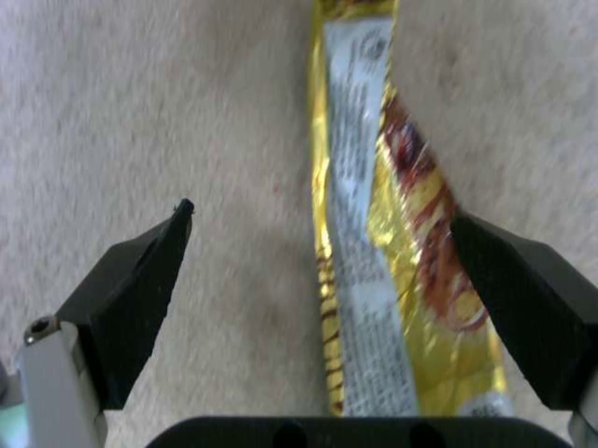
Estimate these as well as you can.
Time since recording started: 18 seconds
### The spot at pixel (178, 247) or the spot at pixel (243, 205), which one's closer?
spot at pixel (178, 247)

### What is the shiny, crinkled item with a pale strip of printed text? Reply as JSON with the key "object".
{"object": "wrapper"}

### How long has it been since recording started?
18 seconds

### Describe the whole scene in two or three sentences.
A shiny gold foil wrapper with reddish-brown artwork and a pale printed panel lies on a speckled grey surface. Black gripper fingers reach in from the left and right sides, and a dark bar runs along the bottom edge.

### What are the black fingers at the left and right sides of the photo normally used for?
They are used for grasping and holding objects.

### Depth to the yellow wrapper at pixel (380, 249), please. Answer in inches.
6

### Compute the depth of the spot at pixel (435, 348) in camera coordinates. Answer in inches.
6

